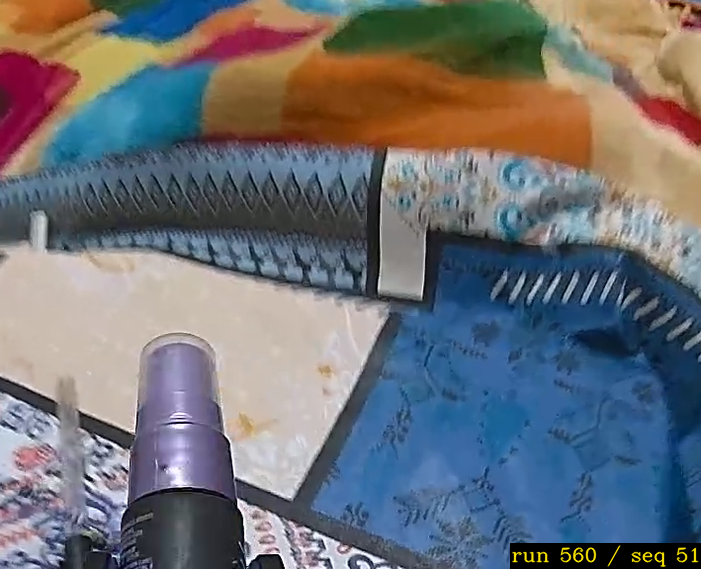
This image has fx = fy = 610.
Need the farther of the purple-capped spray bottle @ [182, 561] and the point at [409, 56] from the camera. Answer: The point at [409, 56].
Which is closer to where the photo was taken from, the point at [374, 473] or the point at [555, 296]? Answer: The point at [374, 473].
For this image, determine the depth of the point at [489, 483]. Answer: 19.8 centimetres.
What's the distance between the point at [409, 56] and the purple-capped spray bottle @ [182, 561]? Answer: 32.6 centimetres.
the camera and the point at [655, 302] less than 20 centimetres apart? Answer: No.
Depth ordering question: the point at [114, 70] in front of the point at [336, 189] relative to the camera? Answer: No.
